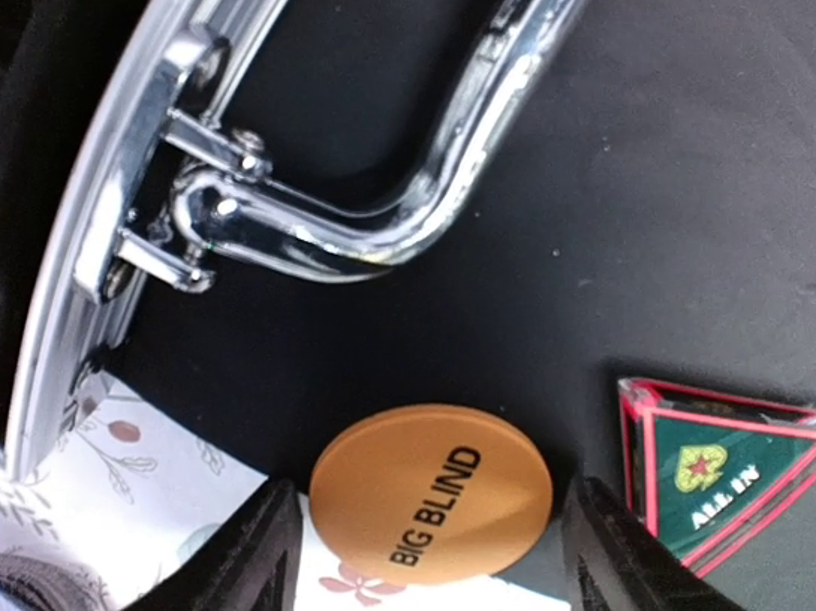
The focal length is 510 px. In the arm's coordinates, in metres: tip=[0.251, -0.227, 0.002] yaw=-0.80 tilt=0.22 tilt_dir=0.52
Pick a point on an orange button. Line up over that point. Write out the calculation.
Orange button: at (431, 491)
Spot straight below the gripper: (431, 503)
Error right in the picture ≈ 0.000 m
Error up in the picture ≈ 0.006 m
Picture right, in the arm's axes = (cos(yaw), sin(yaw)) = (cos(-0.80), sin(-0.80)) = (0.697, -0.717)
Picture up, in the arm's axes = (-sin(yaw), cos(yaw)) = (0.717, 0.697)
Move = error right * picture right + error up * picture up = 0.000 * (0.697, -0.717) + 0.006 * (0.717, 0.697) = (0.004, 0.004) m
Target = tip + move = (0.251, -0.227) + (0.004, 0.004) = (0.255, -0.223) m
Distance to move = sqrt(0.004^2 + 0.004^2) = 0.006 m
Lined up already (within 0.02 m)? 0.006 < 0.02, so yes
